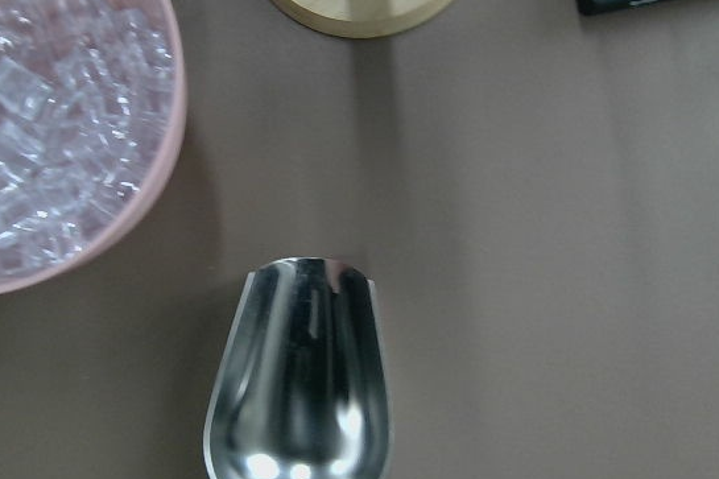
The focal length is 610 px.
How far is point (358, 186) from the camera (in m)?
0.363
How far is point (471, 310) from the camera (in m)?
0.354
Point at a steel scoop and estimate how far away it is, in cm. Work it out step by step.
Position in the image: (298, 421)
Edge pixels: (206, 419), (388, 419)
Size in the image = 388 - 206 = 182 px
True size: about 9.9 cm
Depth = focal length * true size / size in the image = 610 * 9.9 / 182 = 33.2 cm
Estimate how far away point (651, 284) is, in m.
0.348
